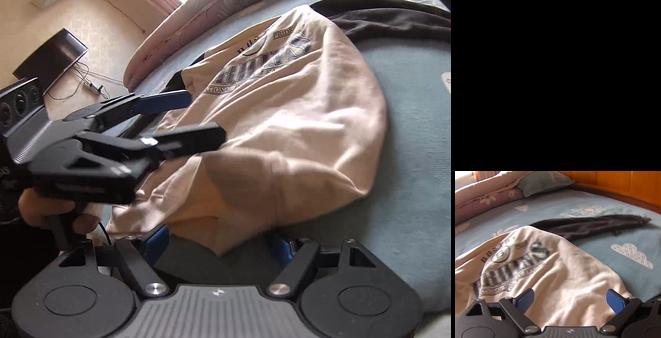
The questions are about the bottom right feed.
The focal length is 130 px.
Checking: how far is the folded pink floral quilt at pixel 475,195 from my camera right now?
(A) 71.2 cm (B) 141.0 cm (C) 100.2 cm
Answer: A
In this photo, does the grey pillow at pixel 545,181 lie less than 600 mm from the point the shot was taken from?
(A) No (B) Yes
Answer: A
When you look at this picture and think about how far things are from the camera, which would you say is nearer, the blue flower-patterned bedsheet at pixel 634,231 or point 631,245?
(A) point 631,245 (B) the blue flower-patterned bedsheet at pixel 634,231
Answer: A
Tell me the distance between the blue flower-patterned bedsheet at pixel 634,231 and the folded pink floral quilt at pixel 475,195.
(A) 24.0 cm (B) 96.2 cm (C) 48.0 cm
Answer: B
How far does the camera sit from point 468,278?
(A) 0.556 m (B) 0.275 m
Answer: B
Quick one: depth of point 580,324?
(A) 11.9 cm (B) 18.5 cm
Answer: B
